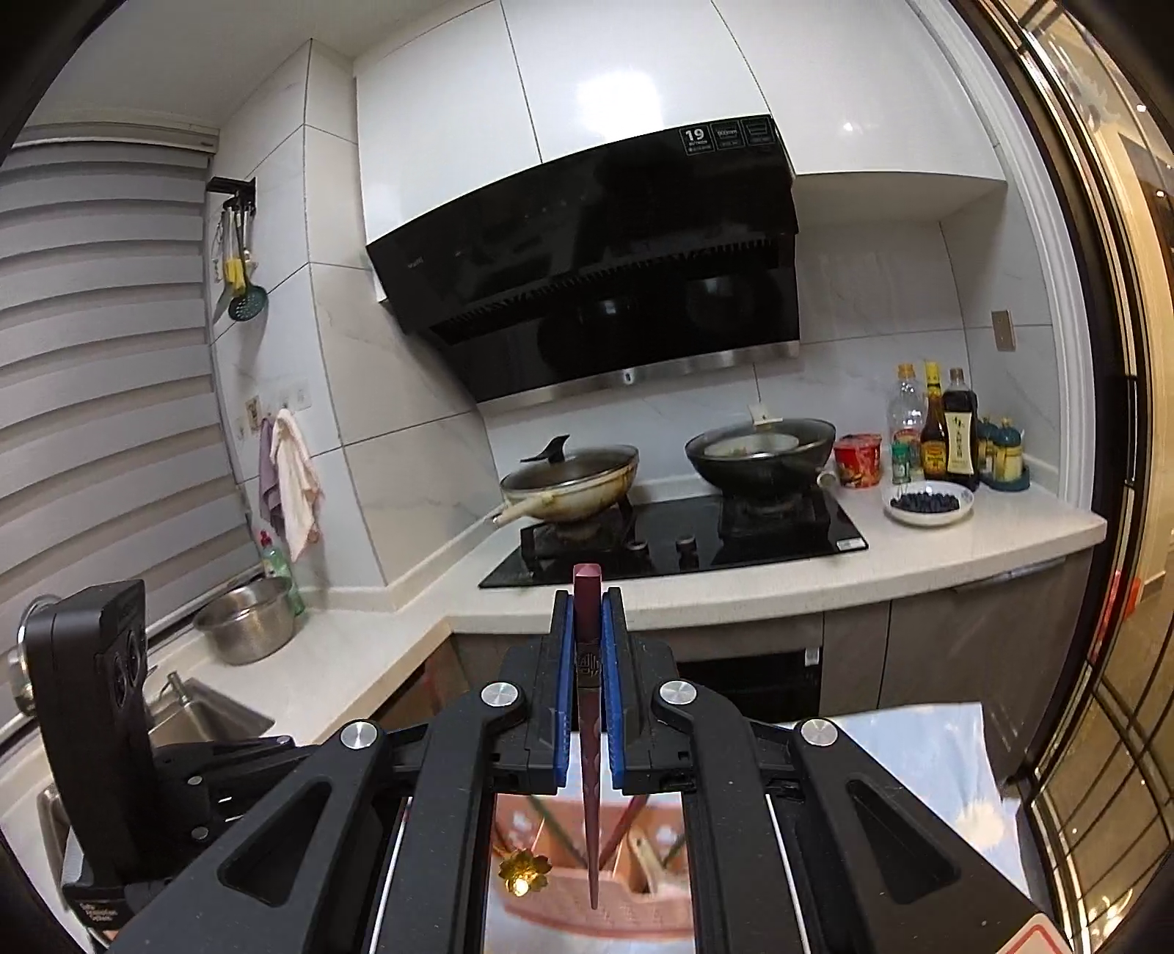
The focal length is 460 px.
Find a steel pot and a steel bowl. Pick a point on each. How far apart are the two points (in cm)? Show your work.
Steel pot: pixel (560, 488), depth ≈ 91.1 cm
Steel bowl: pixel (246, 624), depth ≈ 70.5 cm
Gap across the image ≈ 69.7 cm
Depth gap = 91.1 − 70.5 = 20.6 cm
Straight-line distance = √(gap across the image² + depth gap²) = √(69.7² + 20.6²) = 72.7 cm
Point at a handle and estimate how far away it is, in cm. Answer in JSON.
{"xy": [552, 452], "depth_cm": 98.9}
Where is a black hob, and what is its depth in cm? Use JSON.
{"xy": [658, 541], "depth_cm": 94.0}
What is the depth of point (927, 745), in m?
0.33
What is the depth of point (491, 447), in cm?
136.3
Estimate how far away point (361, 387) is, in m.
0.86
